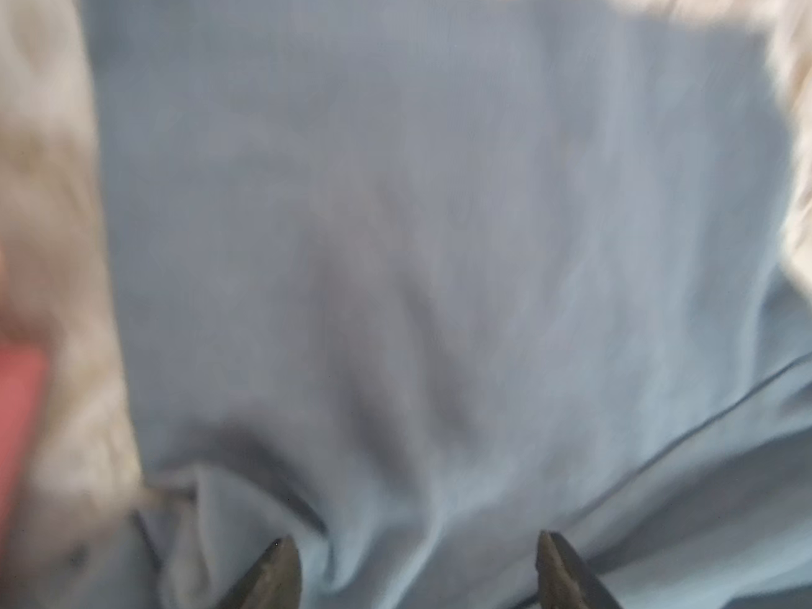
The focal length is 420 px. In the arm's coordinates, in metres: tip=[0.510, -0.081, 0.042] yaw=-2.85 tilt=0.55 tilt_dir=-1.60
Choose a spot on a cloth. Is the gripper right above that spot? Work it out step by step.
Cloth: pixel (466, 322)
Going straight down, the gripper lands at: (399, 517)
Error right in the image ≈ 0.020 m
Error up in the image ≈ 0.052 m
Image right, in the arm's axes = (cos(yaw), sin(yaw)) = (cos(-2.85), sin(-2.85)) = (-0.958, -0.287)
Image up, in the arm's axes = (-sin(yaw), cos(yaw)) = (0.287, -0.958)
Move = error right × image right + error up × image up = 0.020 × (-0.958, -0.287) + 0.052 × (0.287, -0.958) = (-0.004, -0.056) m
Goal = tip + move = (0.510, -0.081) + (-0.004, -0.056) = (0.506, -0.137) m
Length of the move = √((-0.004)² + (-0.056)²) = 0.056 m
Lined up (within 0.02 m)? 0.056 ≥ 0.02, so no
